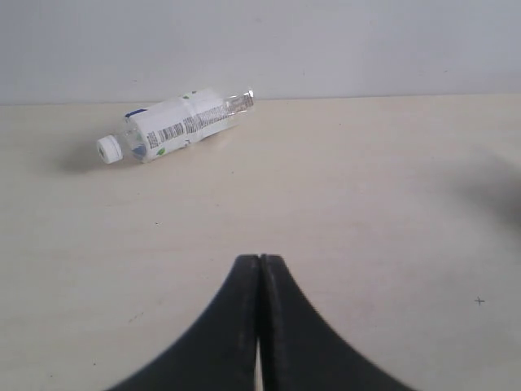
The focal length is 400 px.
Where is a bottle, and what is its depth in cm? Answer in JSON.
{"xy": [155, 130], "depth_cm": 46.7}
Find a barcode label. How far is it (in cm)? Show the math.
Position in the image: (174, 130)
Endpoints: (160, 137), (182, 127)
Span in the image = sqrt((182 - 160)**2 + (137 - 127)**2) = 24 px
True span ~ 3.0 cm
Depth = focal length * true span / span in the image = 400 * 3.0 / 24 = 50.0 cm
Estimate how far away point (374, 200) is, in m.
0.48
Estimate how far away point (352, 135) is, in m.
0.59
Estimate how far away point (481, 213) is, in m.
0.48
